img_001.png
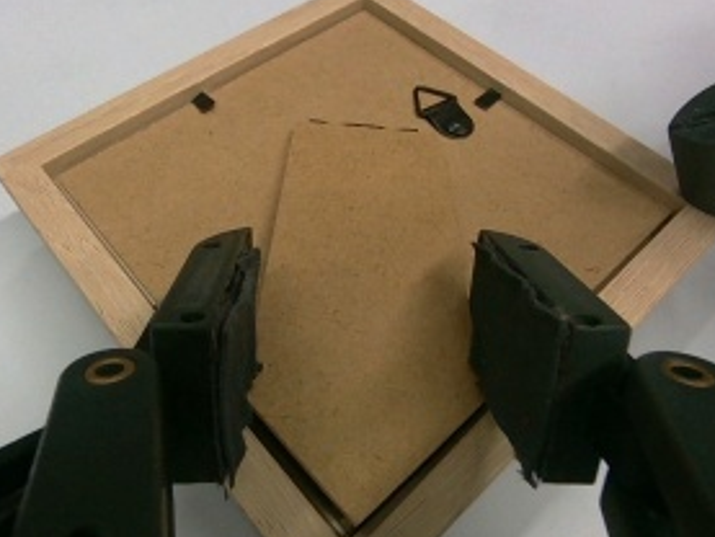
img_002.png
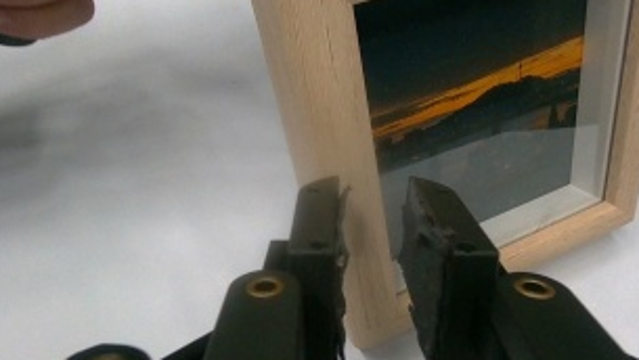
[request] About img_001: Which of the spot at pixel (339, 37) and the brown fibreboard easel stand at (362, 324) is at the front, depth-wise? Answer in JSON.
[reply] {"value": "brown fibreboard easel stand at (362, 324)"}
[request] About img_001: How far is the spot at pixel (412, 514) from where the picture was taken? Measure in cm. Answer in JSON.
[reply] {"value_cm": 9.0}
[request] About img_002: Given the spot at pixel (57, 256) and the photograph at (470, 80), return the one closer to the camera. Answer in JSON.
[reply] {"value": "photograph at (470, 80)"}
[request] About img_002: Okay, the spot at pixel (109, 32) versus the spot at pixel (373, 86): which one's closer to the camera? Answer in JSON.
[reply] {"value": "spot at pixel (373, 86)"}
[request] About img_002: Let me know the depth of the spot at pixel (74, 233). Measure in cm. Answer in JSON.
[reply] {"value_cm": 19.4}
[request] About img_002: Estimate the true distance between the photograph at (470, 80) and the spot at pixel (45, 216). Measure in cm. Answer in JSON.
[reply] {"value_cm": 18.3}
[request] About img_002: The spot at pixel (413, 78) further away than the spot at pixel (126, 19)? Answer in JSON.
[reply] {"value": false}
